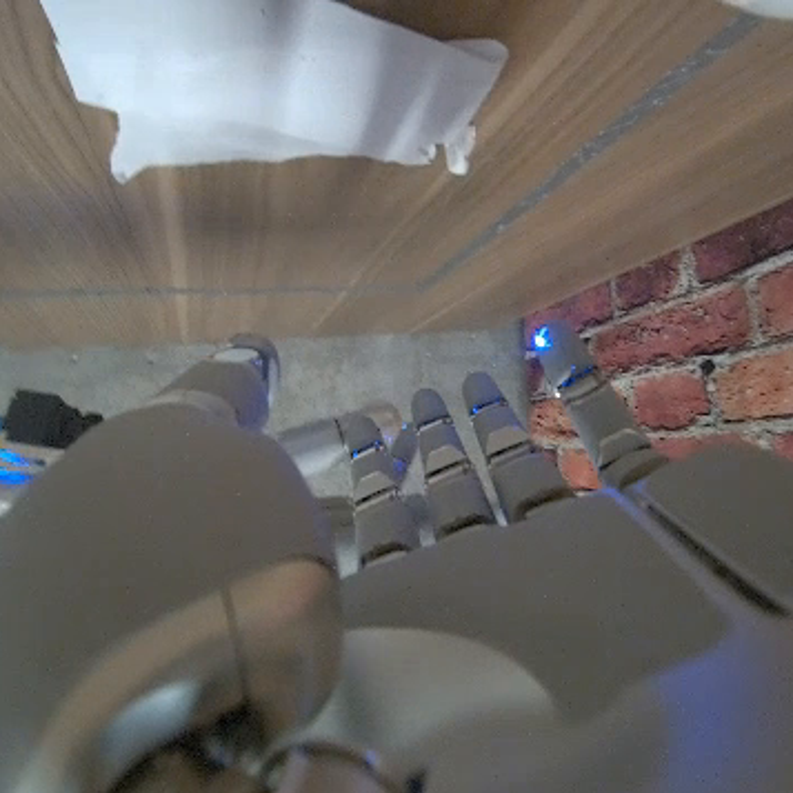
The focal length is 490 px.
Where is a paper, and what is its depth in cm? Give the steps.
Location: (274, 89)
Edges: (74, 91), (489, 91)
Size in the image = 489 - 74 = 415 px
Real size ≈ 19.4 cm
Depth = focal length * real size / size in the image = 490 * 19.4 / 415 = 22.9 cm
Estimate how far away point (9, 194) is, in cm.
29.0
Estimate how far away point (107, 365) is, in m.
0.674
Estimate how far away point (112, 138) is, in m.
0.252
